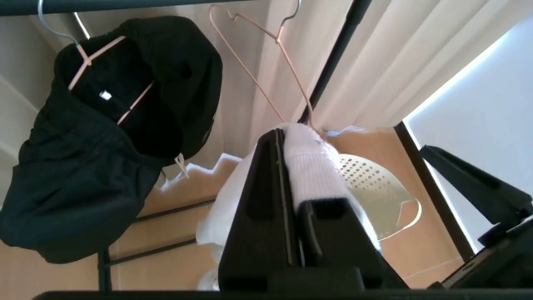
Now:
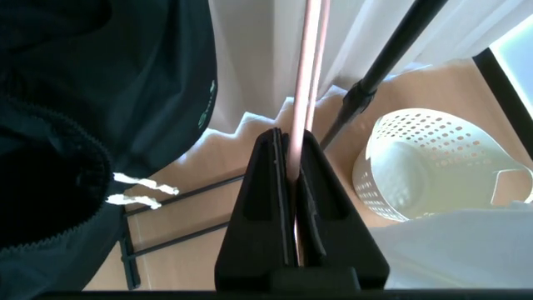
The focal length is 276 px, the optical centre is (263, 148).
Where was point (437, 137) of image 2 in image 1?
[365, 178]
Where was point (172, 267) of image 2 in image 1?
[144, 276]
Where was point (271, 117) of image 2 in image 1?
[241, 157]
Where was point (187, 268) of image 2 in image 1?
[158, 278]
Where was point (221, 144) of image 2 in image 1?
[199, 177]
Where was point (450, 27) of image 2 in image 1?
[372, 103]
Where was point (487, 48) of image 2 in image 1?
[401, 122]
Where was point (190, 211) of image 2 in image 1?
[166, 227]
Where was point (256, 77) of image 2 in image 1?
[236, 120]
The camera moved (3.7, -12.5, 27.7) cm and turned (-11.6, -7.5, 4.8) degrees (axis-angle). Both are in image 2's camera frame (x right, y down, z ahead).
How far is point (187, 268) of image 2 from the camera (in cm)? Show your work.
Same point in image 1: (158, 278)
Lens distortion: small
With the camera's turn undone = (158, 278) rotated by (11.6, 7.5, -4.8) degrees = (211, 217)
Parallax in y = 217 - 268 = -51 px
Pixels from centre = 217 - 148 = 69 px
Depth = (focal length * move down - pixels from centre * move ahead) / parallax = (276 * (-12.5) - 69 * 27.7) / (-51) = (-3450 - 1911.3) / (-51) = -5361.3 / (-51) = 105.1 cm
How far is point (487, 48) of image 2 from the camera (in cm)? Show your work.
Same point in image 1: (401, 122)
Lens distortion: small
With the camera's turn undone = (401, 122) rotated by (11.6, 7.5, -4.8) degrees = (452, 44)
Parallax in x = 452 - 487 = -35 px
Pixels from centre = 452 - 263 = 189 px
Depth = (focal length * move right - pixels from centre * move ahead) / parallax = (276 * 3.7 - 189 * 27.7) / (-35) = (1021.2 - 5235.3) / (-35) = -4214.1 / (-35) = 120.4 cm
